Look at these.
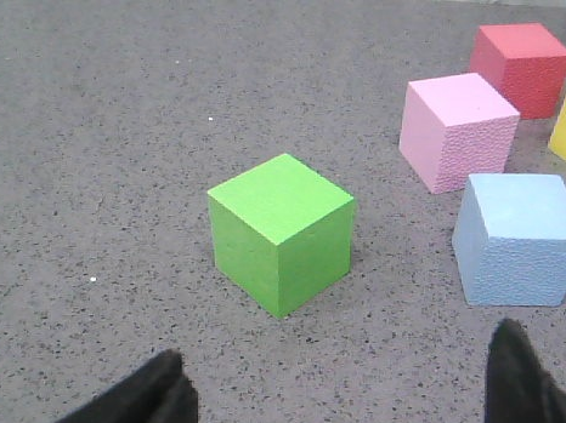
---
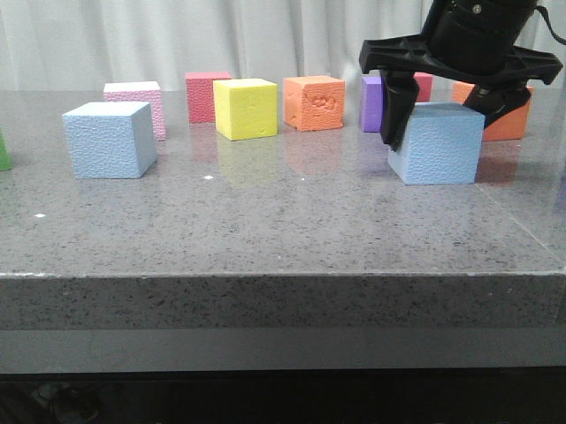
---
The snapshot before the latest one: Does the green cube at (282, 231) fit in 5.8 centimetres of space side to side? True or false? False
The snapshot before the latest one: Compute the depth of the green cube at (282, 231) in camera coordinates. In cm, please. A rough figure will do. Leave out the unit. 32
